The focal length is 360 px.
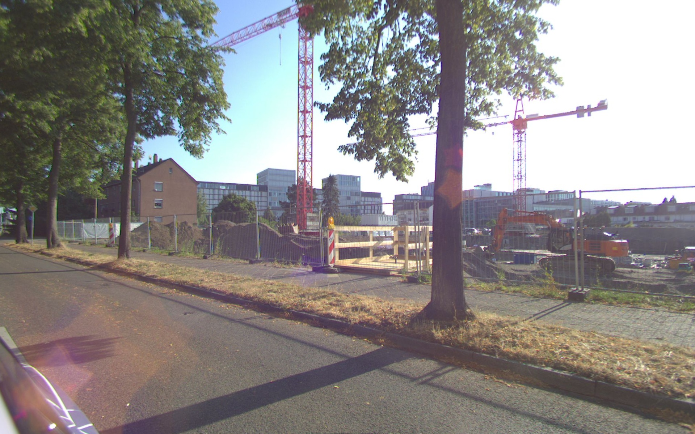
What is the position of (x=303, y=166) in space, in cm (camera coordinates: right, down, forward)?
(-732, -907, 6768)

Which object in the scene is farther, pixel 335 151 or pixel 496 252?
pixel 496 252

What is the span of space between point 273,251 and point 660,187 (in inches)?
984

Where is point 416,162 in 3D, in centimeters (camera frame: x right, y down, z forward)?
(161, -112, 779)

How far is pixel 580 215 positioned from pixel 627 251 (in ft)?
83.7

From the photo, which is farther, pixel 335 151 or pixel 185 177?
pixel 185 177

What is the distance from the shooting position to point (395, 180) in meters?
7.80

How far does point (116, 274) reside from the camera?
12.1m

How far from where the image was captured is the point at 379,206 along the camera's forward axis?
9.77m

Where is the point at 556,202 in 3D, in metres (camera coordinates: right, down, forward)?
(4.16, -0.24, 7.00)

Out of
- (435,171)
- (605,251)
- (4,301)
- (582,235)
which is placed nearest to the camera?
(435,171)

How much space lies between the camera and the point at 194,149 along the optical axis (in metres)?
17.0

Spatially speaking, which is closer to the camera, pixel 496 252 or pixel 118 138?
pixel 118 138

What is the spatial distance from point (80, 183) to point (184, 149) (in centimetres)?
2115

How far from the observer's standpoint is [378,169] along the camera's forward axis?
848 cm

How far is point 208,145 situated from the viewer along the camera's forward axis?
57.0 feet

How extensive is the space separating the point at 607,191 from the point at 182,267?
43.1 ft

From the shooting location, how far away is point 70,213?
55.3 meters

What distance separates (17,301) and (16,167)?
92.0 feet

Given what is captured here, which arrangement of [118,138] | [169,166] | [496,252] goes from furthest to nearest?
[169,166] → [496,252] → [118,138]

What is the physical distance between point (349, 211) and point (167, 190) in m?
58.2

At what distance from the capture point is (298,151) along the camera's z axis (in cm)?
6746

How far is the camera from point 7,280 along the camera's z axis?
1107 cm
